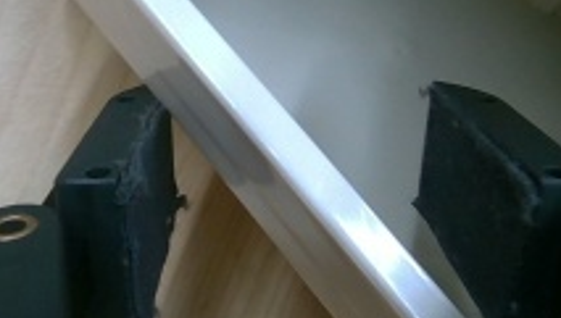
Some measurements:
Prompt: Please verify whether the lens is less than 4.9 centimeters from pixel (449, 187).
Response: No.

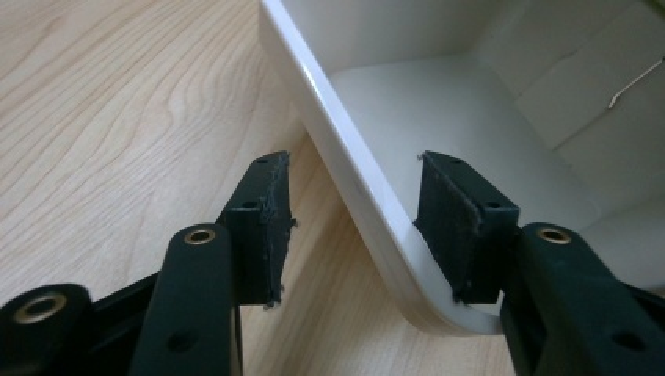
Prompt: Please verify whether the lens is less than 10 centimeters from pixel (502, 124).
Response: No.

